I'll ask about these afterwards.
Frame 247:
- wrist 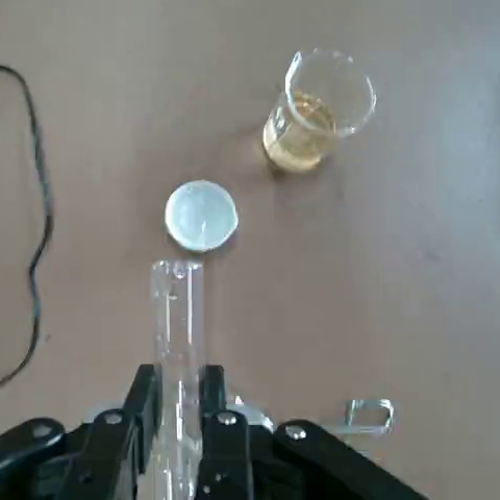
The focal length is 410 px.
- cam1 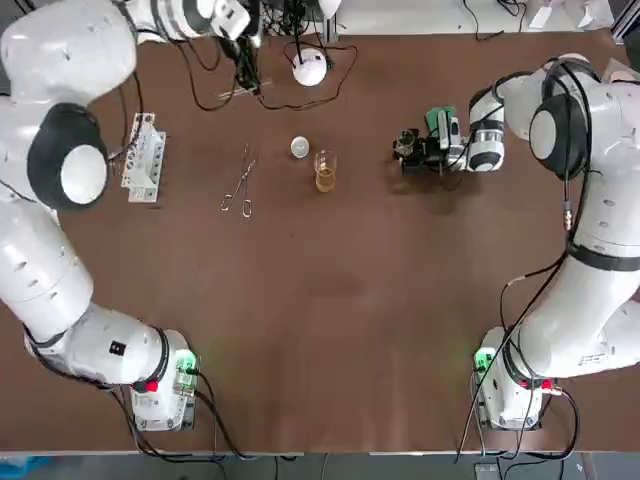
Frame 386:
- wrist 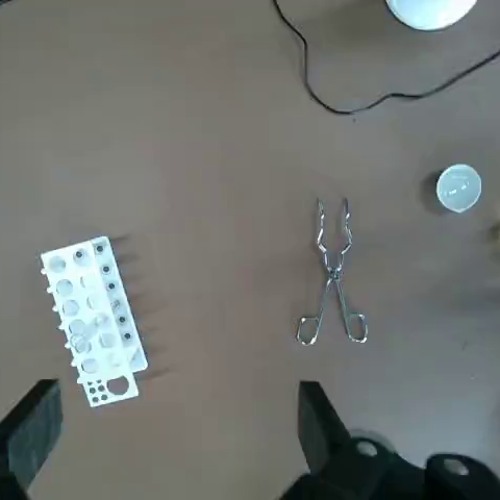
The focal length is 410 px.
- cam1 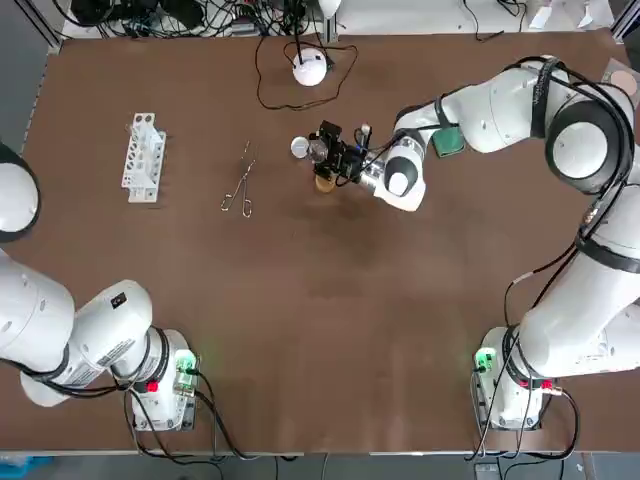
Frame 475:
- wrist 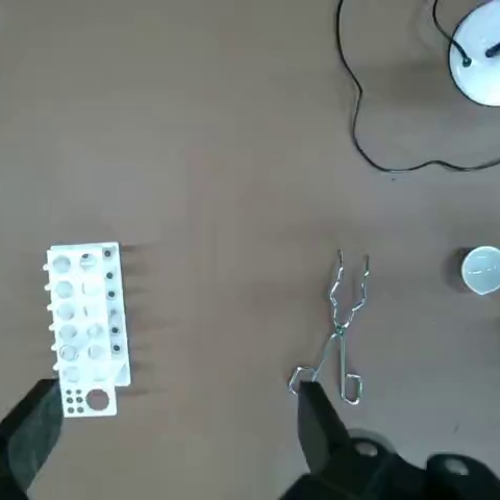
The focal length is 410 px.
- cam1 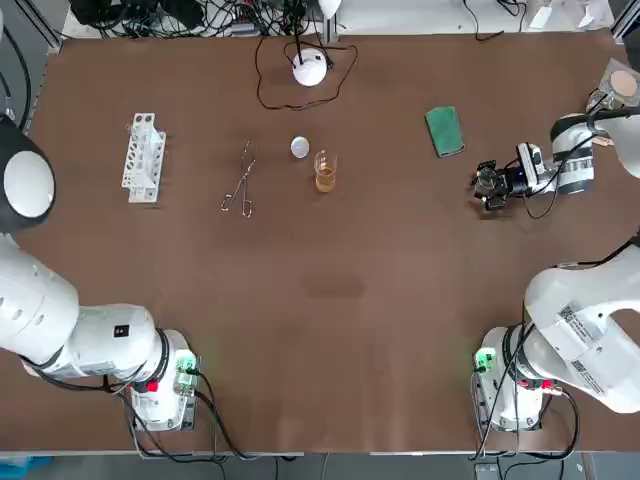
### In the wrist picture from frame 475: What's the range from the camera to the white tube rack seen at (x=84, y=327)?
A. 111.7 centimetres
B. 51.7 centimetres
B

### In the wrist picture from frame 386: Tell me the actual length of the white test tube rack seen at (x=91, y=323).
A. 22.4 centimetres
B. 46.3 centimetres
A

